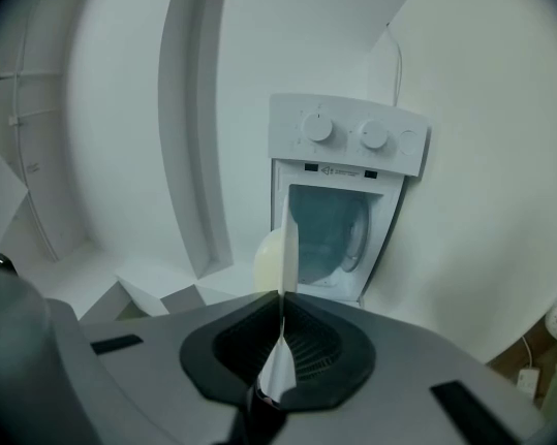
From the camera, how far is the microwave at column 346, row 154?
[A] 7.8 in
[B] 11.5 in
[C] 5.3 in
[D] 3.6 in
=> A
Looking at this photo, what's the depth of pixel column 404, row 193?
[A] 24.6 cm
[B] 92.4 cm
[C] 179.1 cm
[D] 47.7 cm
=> A
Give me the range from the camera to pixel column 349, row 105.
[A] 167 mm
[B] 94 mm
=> A
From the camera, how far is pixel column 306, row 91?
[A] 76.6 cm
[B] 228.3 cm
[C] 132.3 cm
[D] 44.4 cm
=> D
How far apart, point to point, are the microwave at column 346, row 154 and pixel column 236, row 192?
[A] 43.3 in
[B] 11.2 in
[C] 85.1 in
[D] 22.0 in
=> D
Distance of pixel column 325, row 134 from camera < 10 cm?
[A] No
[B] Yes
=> A
